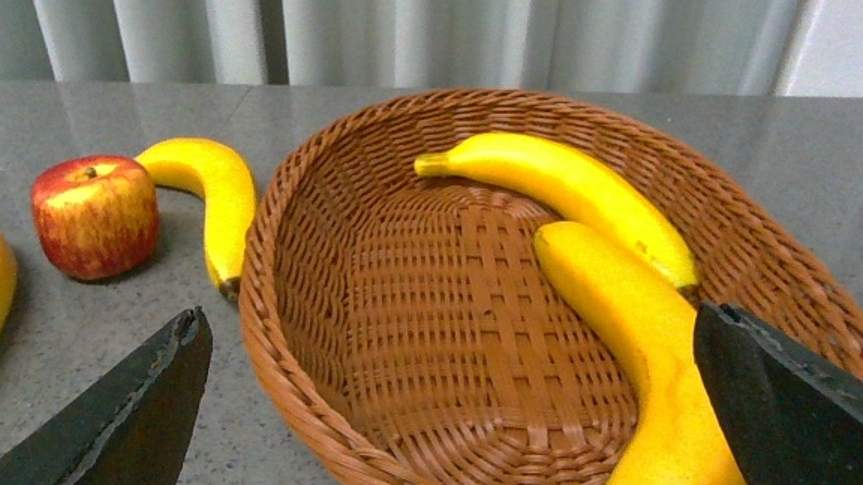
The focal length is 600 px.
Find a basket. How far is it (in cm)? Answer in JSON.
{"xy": [411, 343], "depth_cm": 29.6}
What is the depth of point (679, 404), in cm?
21.4
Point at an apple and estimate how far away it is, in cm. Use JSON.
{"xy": [92, 202], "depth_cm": 33.0}
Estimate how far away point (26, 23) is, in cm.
65.3
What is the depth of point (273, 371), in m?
0.21
